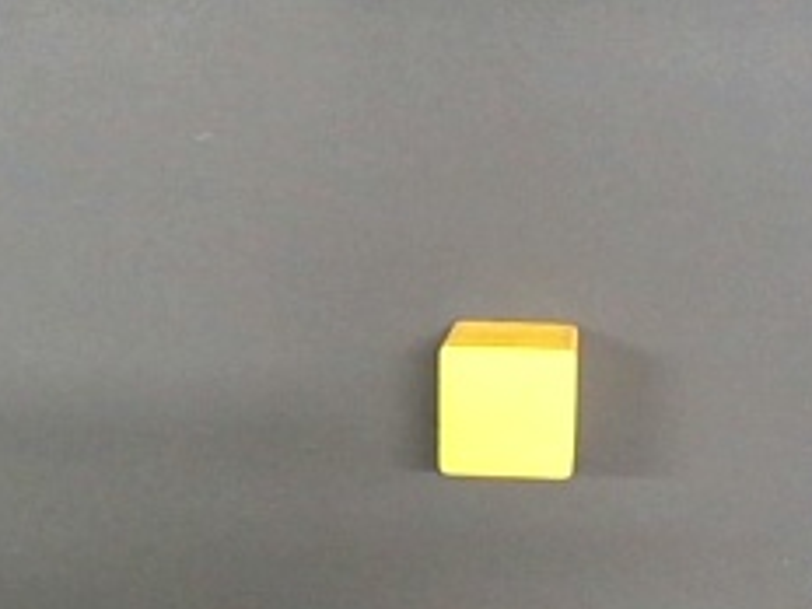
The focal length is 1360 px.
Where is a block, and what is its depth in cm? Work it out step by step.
Pixel: (509, 404)
Endpoints: (509, 323), (509, 477)
Apparent size = 477 − 323 = 154 px
Actual size ≈ 5.9 cm
Depth = focal length × actual size / apparent size = 1360 × 5.9 / 154 = 52.1 cm
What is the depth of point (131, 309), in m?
0.563
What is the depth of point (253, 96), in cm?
53.8
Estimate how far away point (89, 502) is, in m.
0.584
